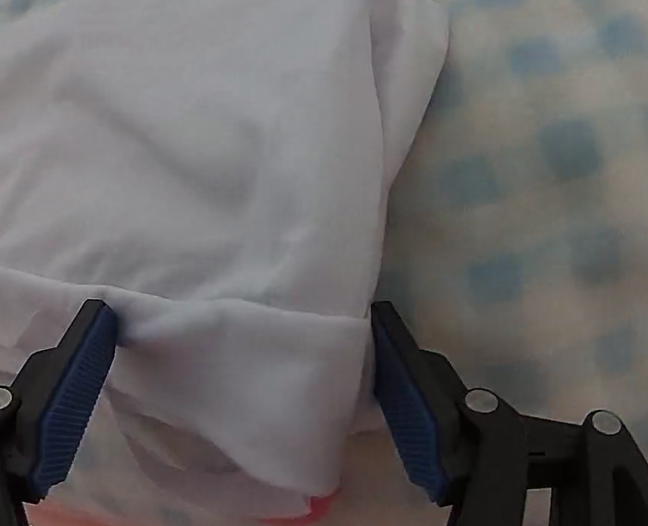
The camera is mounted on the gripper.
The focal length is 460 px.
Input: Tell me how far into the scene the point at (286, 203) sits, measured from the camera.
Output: Its depth is about 10 cm.
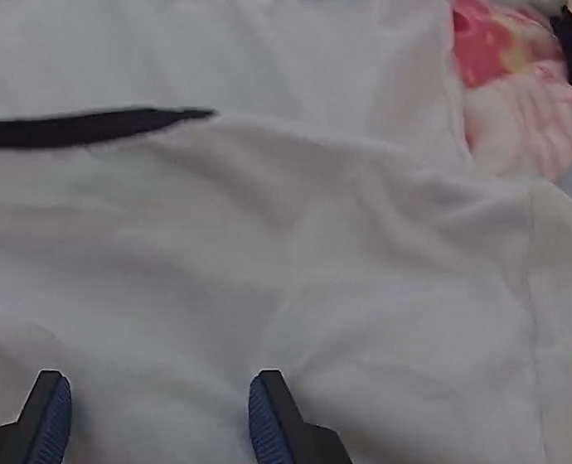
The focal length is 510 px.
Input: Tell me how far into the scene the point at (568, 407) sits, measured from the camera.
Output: Its depth is about 11 cm.
